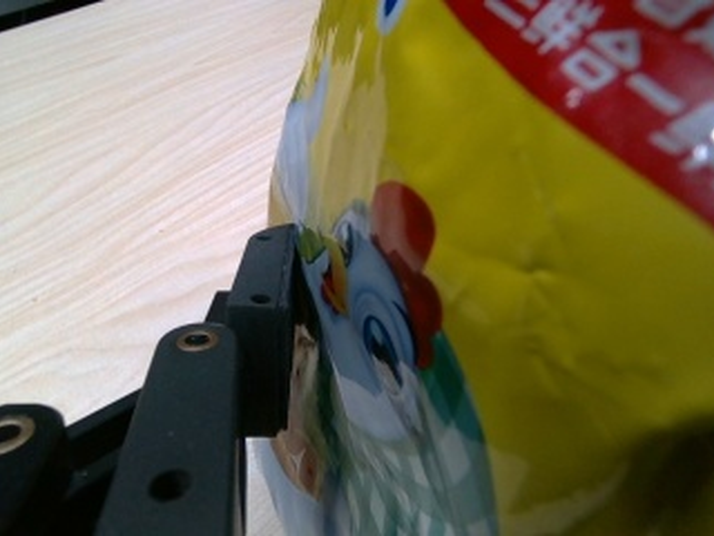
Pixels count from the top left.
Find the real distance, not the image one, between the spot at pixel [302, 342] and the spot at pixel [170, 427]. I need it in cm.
~4.4 centimeters

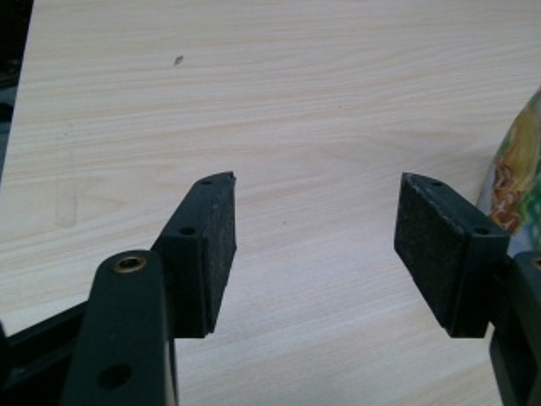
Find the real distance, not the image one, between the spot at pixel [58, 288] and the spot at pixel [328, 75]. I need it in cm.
~24.1 centimeters

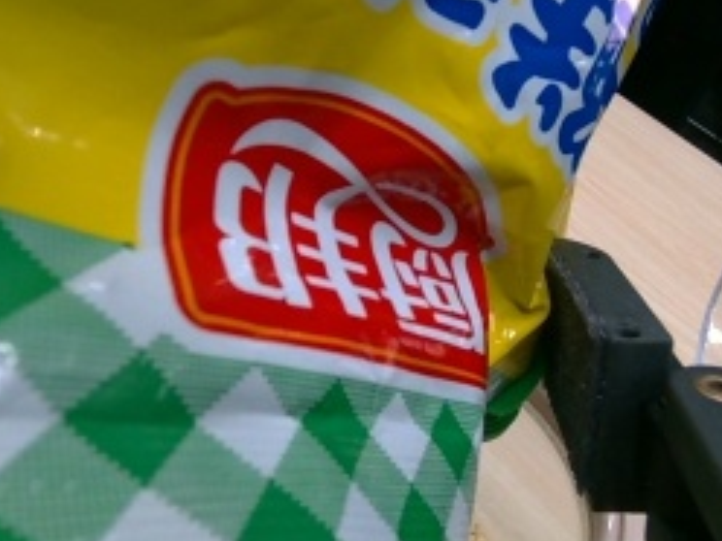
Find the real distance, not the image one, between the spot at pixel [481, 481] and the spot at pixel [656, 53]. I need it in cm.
~191.2 centimeters

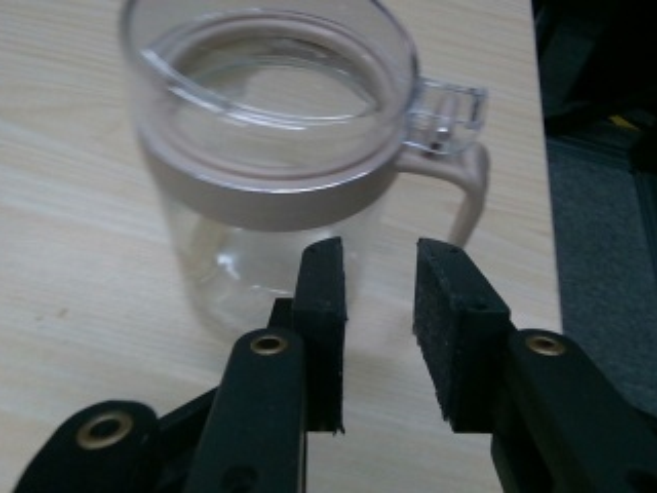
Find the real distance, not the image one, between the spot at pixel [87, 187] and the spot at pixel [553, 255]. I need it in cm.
~23.2 centimeters

